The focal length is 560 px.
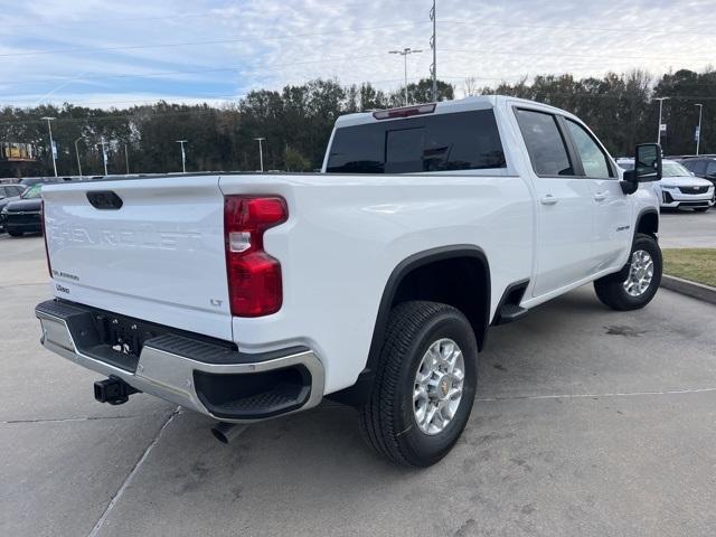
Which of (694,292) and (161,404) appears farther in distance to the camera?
(694,292)

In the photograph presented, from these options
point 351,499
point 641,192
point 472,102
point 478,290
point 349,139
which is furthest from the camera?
point 641,192

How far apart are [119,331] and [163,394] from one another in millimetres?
617

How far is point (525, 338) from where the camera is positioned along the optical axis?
518 cm

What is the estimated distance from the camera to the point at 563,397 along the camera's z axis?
12.6 feet

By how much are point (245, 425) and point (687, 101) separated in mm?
77423

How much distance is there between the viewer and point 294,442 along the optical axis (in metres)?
3.39

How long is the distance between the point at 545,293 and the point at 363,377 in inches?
84.2

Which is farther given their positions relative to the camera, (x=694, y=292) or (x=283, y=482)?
(x=694, y=292)

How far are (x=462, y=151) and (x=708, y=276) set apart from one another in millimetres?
4689

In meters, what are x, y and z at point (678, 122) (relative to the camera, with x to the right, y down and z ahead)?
(38.70, -17.63, 67.44)

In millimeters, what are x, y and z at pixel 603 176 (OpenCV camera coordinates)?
(2191, -824, 4984)

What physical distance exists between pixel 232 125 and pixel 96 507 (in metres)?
76.0

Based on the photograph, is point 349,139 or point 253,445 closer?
point 253,445

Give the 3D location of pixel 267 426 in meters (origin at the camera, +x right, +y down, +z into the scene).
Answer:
(-0.58, 1.02, 3.61)

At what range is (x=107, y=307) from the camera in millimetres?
2830

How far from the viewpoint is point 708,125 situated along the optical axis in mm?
66688

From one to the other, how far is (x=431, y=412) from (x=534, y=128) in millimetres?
2346

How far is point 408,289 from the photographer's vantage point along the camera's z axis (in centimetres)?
322

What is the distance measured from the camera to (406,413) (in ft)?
8.96

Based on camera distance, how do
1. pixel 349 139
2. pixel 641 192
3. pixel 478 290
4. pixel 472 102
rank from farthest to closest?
1. pixel 641 192
2. pixel 349 139
3. pixel 472 102
4. pixel 478 290

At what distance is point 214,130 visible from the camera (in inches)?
2906

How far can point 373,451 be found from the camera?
10.5ft
